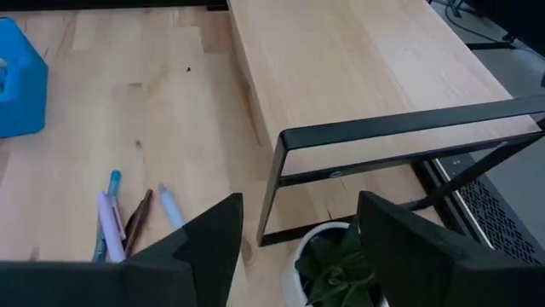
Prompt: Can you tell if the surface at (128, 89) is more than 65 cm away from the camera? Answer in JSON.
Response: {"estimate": false}

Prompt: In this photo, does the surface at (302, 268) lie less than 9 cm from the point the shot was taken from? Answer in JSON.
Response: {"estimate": false}

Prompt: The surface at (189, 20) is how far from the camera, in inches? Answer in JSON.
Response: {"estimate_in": 17.7}

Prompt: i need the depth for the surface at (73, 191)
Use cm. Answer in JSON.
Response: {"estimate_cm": 28.2}

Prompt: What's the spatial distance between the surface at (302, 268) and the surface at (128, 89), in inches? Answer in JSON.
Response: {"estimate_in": 12.5}

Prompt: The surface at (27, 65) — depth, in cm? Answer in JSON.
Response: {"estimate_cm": 31.3}

